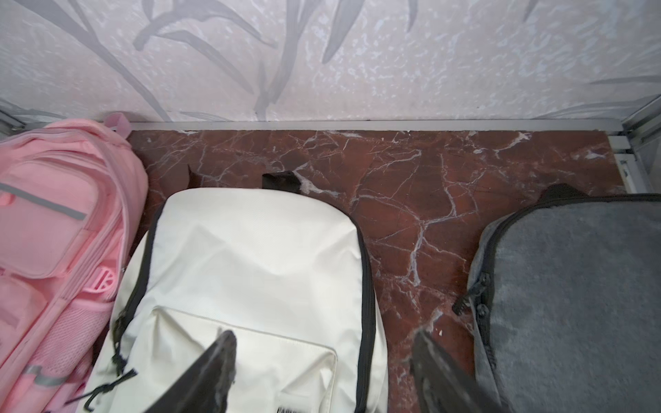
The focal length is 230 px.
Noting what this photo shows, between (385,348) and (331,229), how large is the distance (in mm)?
125

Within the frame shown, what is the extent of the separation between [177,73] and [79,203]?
0.783 ft

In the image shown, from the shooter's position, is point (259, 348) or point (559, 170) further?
point (559, 170)

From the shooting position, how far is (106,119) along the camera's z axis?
45.2 cm

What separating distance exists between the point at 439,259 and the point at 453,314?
62mm

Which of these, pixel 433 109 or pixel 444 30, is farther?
pixel 433 109

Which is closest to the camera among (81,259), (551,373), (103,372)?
(551,373)

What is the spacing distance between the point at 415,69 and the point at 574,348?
1.155ft

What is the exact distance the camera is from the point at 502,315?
0.244 m

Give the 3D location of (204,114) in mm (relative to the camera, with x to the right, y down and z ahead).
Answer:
(-227, -167, 446)

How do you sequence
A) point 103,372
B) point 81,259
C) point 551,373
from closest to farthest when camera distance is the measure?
point 551,373
point 103,372
point 81,259

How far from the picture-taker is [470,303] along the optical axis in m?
0.260

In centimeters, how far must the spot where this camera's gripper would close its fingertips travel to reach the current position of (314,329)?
18.3

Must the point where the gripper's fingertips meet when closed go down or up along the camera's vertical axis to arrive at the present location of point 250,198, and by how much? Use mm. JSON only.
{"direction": "up", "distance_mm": 60}

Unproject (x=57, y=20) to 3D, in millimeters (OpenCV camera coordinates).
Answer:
(-363, -240, 317)

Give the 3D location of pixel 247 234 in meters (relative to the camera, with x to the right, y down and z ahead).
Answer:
(-0.091, 0.031, 0.281)

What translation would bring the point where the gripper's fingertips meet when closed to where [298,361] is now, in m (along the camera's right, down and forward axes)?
(-0.027, 0.106, 0.157)

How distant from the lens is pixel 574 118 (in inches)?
14.14

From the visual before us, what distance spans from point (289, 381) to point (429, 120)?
0.401 m

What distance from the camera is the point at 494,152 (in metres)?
0.348

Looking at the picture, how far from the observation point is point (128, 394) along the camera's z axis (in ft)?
0.801

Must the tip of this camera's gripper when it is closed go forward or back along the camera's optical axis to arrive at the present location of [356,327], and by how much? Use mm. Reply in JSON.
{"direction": "forward", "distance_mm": 150}

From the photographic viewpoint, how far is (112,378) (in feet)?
0.838

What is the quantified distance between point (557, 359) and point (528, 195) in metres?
0.187

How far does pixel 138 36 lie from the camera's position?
0.328 metres

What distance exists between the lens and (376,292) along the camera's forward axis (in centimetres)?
30.4

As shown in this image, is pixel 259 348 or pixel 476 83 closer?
pixel 259 348
